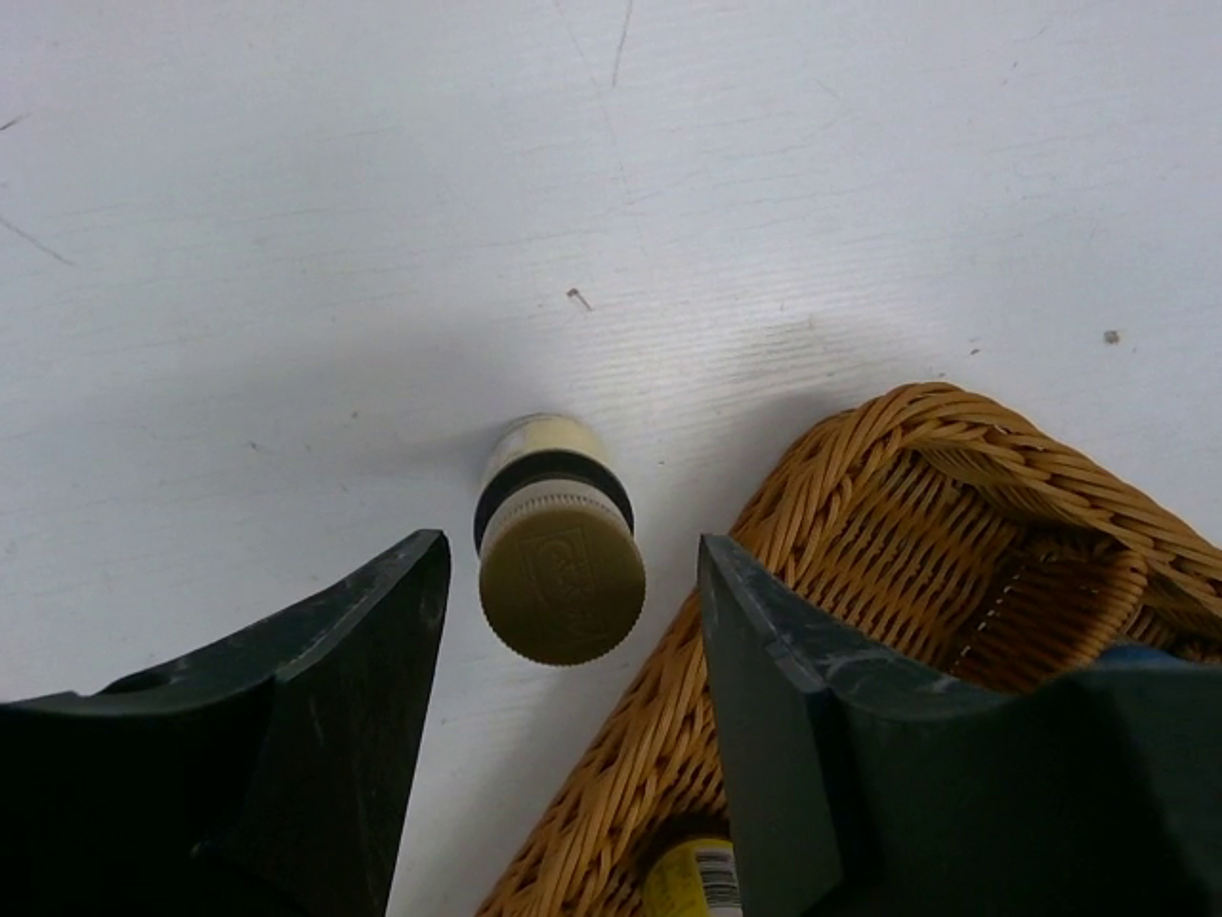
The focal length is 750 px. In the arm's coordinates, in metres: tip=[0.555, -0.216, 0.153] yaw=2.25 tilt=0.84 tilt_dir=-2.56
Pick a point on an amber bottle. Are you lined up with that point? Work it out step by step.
Amber bottle: pixel (558, 589)
Spot straight below the gripper: (569, 549)
Offset right in the image ≈ -0.004 m
Offset up in the image ≈ -0.002 m
Image right, in the arm's axes = (cos(yaw), sin(yaw)) = (cos(2.25), sin(2.25)) = (-0.628, 0.778)
Image up, in the arm's axes = (-sin(yaw), cos(yaw)) = (-0.778, -0.628)
Move = offset right × image right + offset up × image up = -0.004 × (-0.628, 0.778) + (-0.002) × (-0.778, -0.628) = (0.004, -0.002) m
Target = tip + move = (0.555, -0.216) + (0.004, -0.002) = (0.559, -0.218) m
Length of the move = √(0.004² + (-0.002)²) = 0.004 m
Lined up (within 0.02 m)? 0.004 < 0.02, so yes
